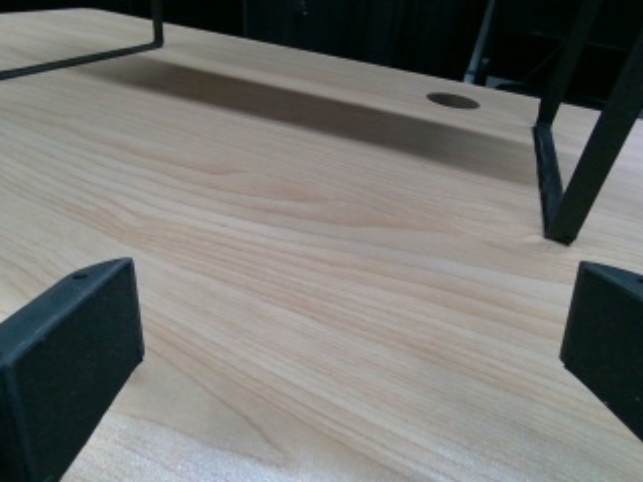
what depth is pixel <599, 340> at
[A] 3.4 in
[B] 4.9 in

[A] 3.4 in

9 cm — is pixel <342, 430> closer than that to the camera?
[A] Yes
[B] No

[B] No

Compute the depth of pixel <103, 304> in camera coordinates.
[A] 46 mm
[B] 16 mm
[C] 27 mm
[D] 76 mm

[D] 76 mm

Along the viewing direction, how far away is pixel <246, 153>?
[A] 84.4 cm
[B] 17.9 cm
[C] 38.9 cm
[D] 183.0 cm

[C] 38.9 cm

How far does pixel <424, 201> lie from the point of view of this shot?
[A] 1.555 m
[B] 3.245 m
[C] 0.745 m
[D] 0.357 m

[D] 0.357 m

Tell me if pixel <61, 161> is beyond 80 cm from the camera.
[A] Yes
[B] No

[B] No

